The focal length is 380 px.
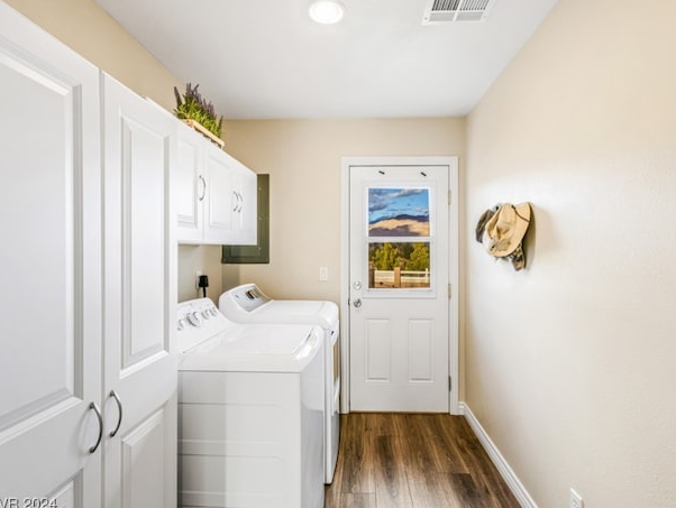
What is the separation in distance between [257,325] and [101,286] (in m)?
1.31

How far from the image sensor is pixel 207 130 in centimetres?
204

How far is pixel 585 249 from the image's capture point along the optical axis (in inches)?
56.9

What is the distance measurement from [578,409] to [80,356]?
172cm

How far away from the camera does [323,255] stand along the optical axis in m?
3.16

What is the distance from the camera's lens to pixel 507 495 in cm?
210

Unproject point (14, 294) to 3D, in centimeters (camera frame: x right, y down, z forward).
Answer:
(-65, 8, 78)

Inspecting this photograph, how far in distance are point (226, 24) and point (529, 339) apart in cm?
215

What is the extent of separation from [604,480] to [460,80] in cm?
219

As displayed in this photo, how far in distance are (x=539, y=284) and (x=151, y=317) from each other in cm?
168

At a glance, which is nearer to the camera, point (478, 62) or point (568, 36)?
point (568, 36)

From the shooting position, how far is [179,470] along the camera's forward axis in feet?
5.13

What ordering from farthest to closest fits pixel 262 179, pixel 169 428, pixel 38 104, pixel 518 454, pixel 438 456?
pixel 262 179
pixel 438 456
pixel 518 454
pixel 169 428
pixel 38 104

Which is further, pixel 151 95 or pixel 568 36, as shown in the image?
pixel 151 95

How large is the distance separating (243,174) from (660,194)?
2.29m

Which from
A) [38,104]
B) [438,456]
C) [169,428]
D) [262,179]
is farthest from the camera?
[262,179]

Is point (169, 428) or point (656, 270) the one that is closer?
point (656, 270)

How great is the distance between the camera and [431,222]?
124 inches

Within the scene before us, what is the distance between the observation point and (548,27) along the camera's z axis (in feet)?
5.58

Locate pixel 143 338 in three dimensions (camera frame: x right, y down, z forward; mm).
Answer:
(-616, 267, 1220)

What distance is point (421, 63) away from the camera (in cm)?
216

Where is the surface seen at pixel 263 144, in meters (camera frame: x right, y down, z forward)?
(-0.62, -0.92, 3.19)

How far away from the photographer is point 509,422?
86.6 inches
